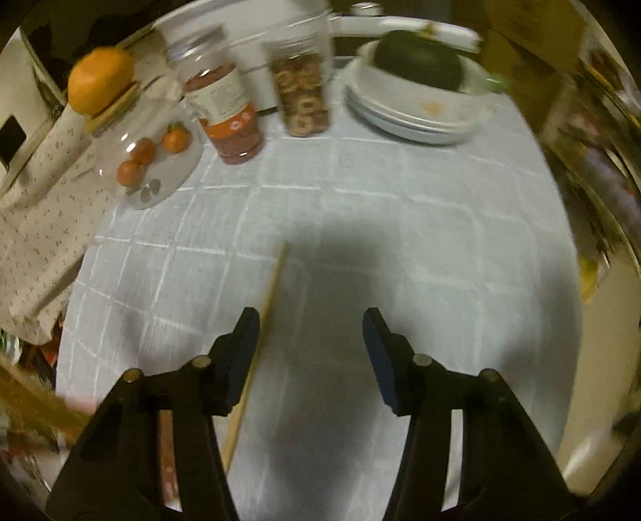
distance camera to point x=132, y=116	17 cm
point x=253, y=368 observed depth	16 cm
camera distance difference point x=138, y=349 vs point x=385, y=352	9 cm
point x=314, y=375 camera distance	15 cm
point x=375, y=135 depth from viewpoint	23 cm
